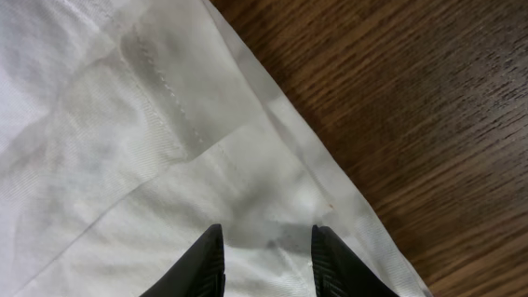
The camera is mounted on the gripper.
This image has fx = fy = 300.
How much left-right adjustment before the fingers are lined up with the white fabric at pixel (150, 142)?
I'd say 1.6 inches left.
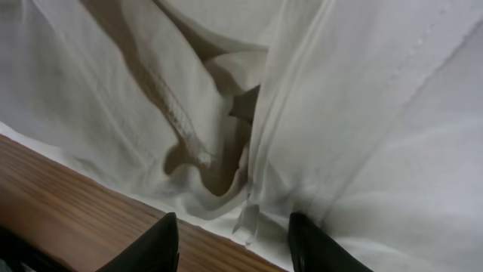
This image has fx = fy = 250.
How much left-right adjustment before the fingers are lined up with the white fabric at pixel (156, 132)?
I'd say 1.1 inches left.
